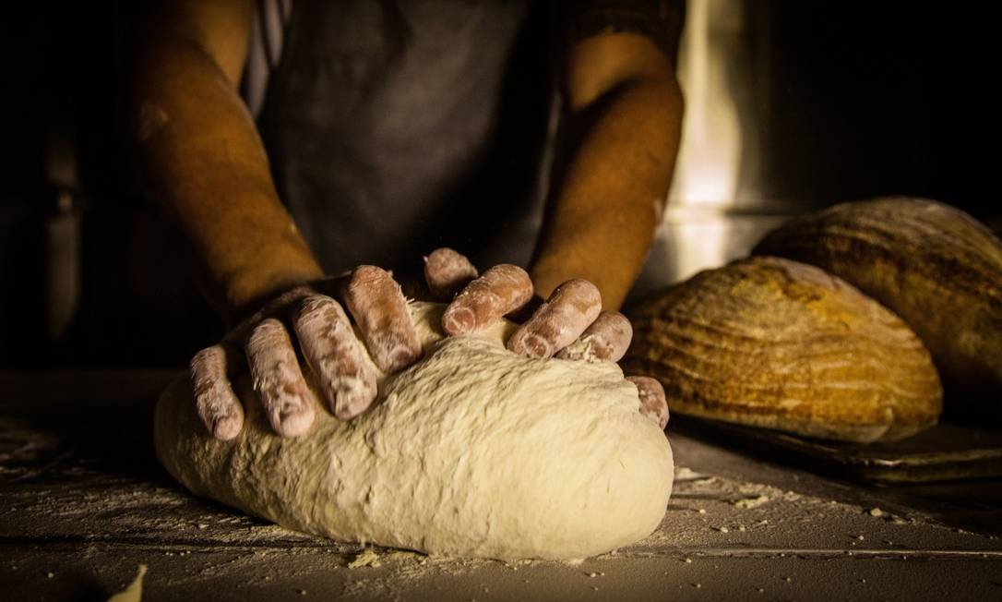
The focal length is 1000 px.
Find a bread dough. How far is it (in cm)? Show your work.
Position in the image: (447, 455)
Endpoints: (159, 455), (672, 460)
Apparent span = √((672 - 159)² + (460 - 455)²) = 513 px
Real span ≈ 30.0 cm
Distance from the camera = focal length × real span / apparent span = 1000 × 30.0 / 513 = 58.5 cm
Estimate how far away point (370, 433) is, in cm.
59.1
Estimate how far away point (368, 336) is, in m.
0.62
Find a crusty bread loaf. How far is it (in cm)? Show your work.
Position in the image: (785, 354)
Endpoints: (632, 320), (939, 386)
Apparent span = √((939 - 632)² + (386 - 320)²) = 314 px
Real span ≈ 29.2 cm
Distance from the camera = focal length × real span / apparent span = 1000 × 29.2 / 314 = 93.0 cm
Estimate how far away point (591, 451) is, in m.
0.57
